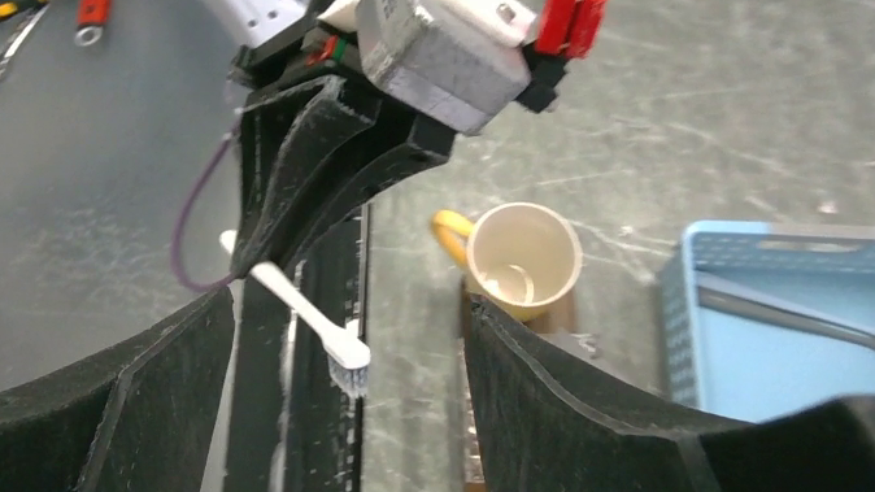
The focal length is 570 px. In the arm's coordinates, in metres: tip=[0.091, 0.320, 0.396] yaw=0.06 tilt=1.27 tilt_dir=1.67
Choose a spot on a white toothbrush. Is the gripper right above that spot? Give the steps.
White toothbrush: at (349, 353)
Spot straight below the gripper: (364, 336)
Offset right in the picture ≈ -0.004 m
Offset up in the picture ≈ -0.005 m
Picture right, in the arm's axes = (cos(yaw), sin(yaw)) = (cos(0.06), sin(0.06)) = (0.998, 0.060)
Picture up, in the arm's axes = (-sin(yaw), cos(yaw)) = (-0.060, 0.998)
Move = offset right × picture right + offset up × picture up = -0.004 × (0.998, 0.060) + (-0.005) × (-0.060, 0.998) = (-0.004, -0.005) m
New position = tip + move = (0.091, 0.320) + (-0.004, -0.005) = (0.087, 0.315) m
Length of the move = √((-0.004)² + (-0.005)²) = 0.006 m
Lined up (within 0.02 m)? 0.006 < 0.02, so yes
